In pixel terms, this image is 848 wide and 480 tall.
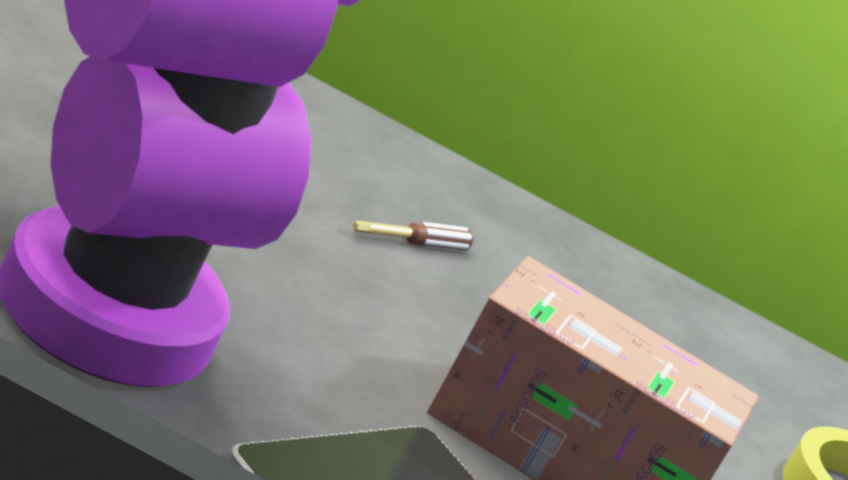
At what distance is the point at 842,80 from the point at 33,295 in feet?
2.624

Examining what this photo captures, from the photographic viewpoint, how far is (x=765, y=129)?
1.850m

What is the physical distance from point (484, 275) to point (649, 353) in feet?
0.692

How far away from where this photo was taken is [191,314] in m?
1.271

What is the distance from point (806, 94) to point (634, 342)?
53.5cm

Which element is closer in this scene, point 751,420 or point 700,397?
point 700,397

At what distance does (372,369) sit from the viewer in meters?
1.378

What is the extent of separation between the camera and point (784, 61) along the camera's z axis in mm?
1826

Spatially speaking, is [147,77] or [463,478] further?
[463,478]

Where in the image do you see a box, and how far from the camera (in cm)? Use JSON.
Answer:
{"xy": [585, 389], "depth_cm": 132.4}

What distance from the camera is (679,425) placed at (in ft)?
4.302

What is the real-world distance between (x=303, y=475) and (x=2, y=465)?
450mm

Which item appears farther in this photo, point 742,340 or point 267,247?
point 742,340

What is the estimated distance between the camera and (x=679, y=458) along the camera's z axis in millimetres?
1318

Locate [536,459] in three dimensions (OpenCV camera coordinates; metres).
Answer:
(0.064, 0.125, 1.348)

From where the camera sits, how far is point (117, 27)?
3.716 ft

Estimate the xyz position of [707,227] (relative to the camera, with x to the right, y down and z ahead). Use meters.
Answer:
(0.226, -0.010, 1.892)

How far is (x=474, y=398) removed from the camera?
4.425 ft
